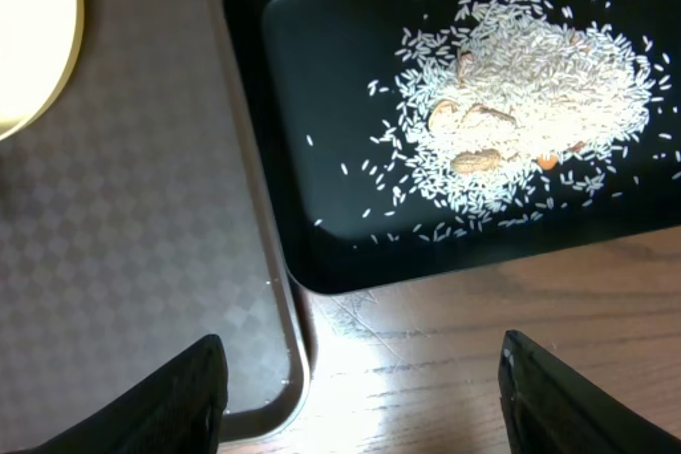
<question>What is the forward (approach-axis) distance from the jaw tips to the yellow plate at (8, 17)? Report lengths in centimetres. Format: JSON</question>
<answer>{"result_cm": 21.8}</answer>
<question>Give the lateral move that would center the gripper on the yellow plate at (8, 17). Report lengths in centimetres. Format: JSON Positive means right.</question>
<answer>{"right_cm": -21.6}</answer>
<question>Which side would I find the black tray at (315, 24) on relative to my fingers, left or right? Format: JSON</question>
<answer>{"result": "left"}</answer>
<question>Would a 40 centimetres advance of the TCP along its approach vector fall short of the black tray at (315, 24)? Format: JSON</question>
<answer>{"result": false}</answer>
